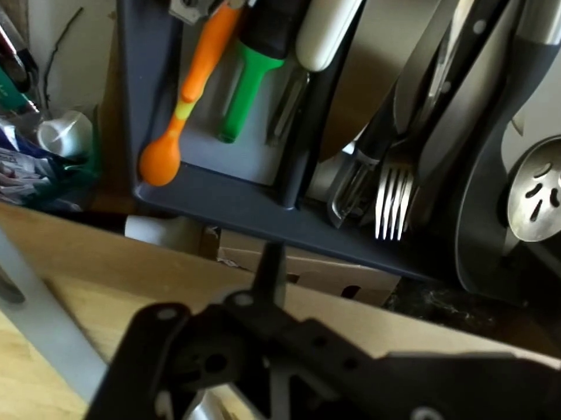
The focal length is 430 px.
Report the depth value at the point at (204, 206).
Approx. 32.2 centimeters.
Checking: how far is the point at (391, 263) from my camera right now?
Approx. 32.3 centimeters.
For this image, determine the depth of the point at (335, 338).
Approx. 9.1 centimeters.
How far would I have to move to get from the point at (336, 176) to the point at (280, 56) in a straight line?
Approx. 10.2 centimeters.
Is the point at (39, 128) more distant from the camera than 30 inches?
No.
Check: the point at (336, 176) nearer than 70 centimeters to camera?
Yes.
